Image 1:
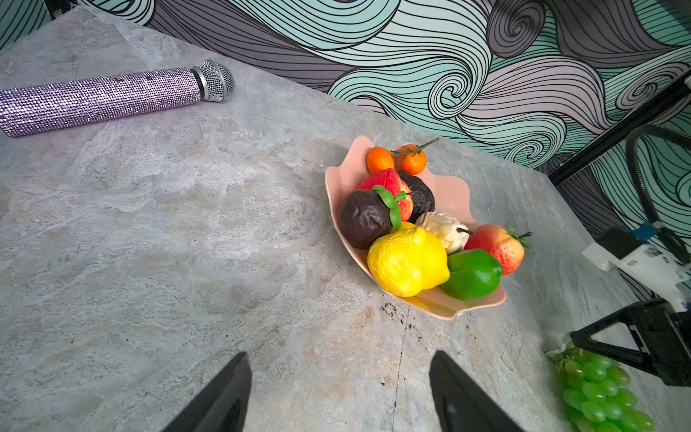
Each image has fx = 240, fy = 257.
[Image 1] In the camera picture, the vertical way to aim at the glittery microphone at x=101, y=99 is up.
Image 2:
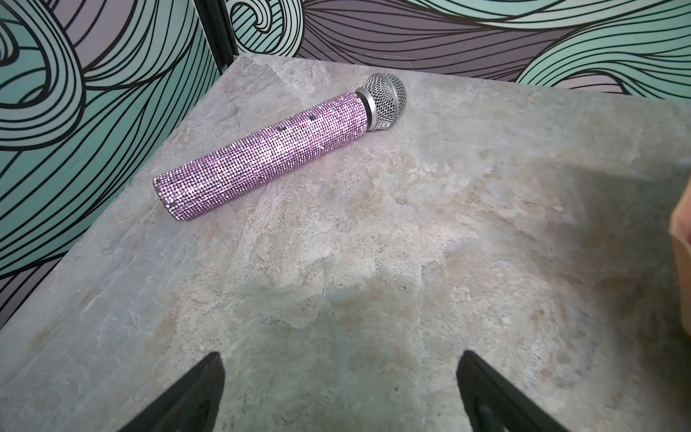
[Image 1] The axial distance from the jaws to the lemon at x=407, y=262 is 4.3 inches.
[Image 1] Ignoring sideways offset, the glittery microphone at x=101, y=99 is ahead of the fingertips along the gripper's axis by 9.1 inches.
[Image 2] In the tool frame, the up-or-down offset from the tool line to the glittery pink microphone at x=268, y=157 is 1.7 inches up.
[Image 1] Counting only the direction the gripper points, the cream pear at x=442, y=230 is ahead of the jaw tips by 7.3 inches.
